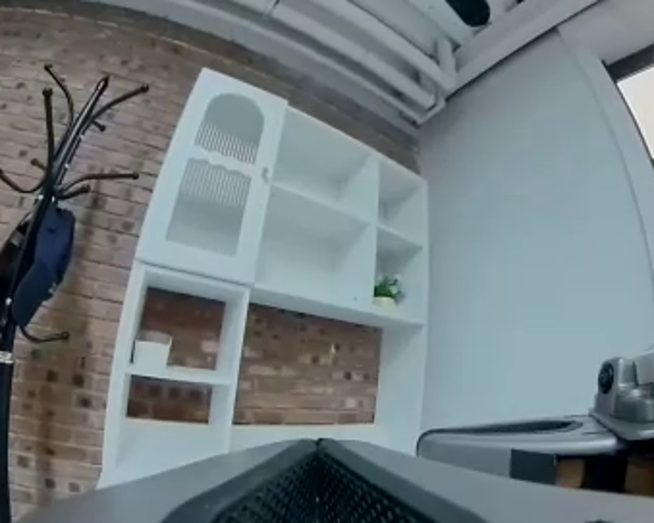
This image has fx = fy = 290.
nearer the camera? the spot at pixel (512, 383) or the spot at pixel (53, 352)
The spot at pixel (53, 352).
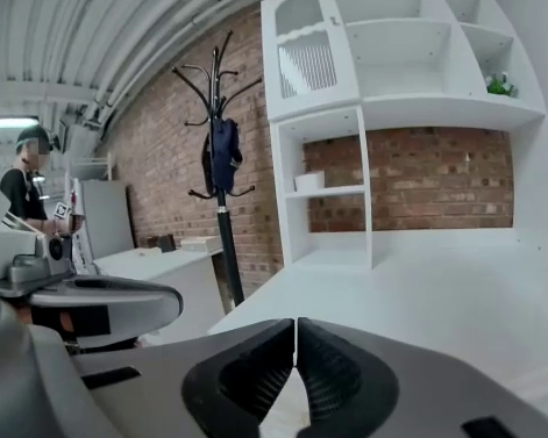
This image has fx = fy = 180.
nearer the camera? the black coat stand at (228, 250) or the spot at pixel (376, 101)
The spot at pixel (376, 101).
